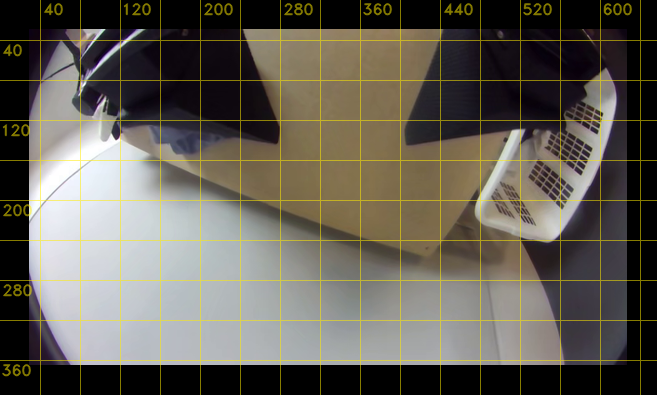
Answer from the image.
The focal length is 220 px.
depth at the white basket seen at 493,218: 38.5 centimeters
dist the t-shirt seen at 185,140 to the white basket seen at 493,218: 74.2 centimeters
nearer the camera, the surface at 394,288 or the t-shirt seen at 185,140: The t-shirt seen at 185,140
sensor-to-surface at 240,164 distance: 45.0 centimeters
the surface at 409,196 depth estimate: 41.9 centimeters
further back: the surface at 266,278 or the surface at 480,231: The surface at 480,231
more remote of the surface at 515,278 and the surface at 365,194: The surface at 515,278
